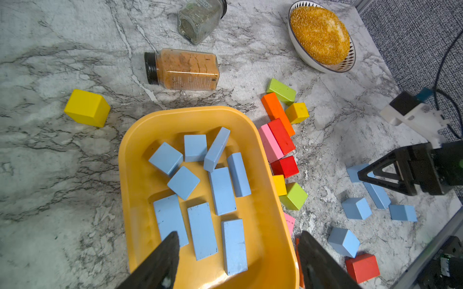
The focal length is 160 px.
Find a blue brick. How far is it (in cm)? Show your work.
Position in the image: (203, 234)
Edge pixels: (191, 233), (213, 229)
Apparent size = √((213 - 191)² + (233 - 229)²) = 22 px
Real size ≈ 2.8 cm
Depth = focal length · real size / apparent size = 160 · 2.8 / 22 = 20.4 cm
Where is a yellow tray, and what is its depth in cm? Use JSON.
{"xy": [272, 271], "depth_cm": 21.6}
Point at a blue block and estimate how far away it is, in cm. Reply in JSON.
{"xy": [169, 218], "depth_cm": 19.9}
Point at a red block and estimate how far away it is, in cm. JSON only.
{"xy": [362, 266], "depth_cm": 27.5}
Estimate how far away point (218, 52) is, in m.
0.32
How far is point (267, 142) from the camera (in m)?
0.27
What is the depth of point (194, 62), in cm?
24.4
